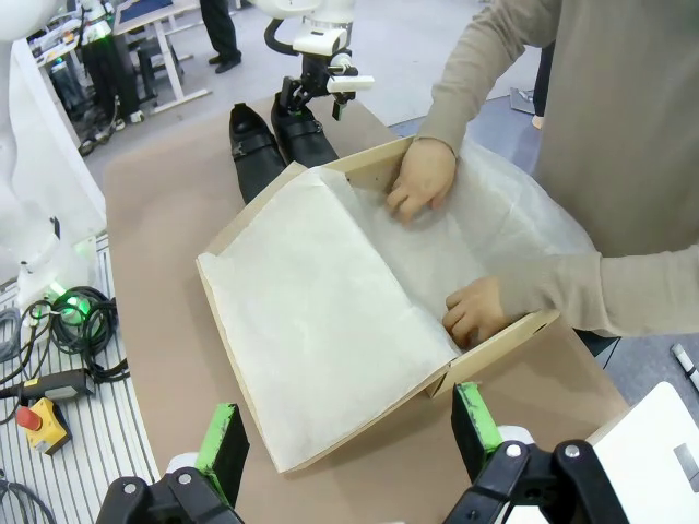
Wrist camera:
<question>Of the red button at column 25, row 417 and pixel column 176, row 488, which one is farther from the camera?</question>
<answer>red button at column 25, row 417</answer>
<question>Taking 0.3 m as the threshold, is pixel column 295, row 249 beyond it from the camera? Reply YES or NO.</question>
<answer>YES</answer>
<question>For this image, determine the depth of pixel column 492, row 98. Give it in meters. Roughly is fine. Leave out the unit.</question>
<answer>2.06</answer>
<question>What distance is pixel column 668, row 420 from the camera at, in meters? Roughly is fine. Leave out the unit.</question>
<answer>0.27</answer>
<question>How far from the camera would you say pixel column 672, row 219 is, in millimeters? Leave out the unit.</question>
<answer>331</answer>
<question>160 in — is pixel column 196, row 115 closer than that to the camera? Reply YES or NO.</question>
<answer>YES</answer>
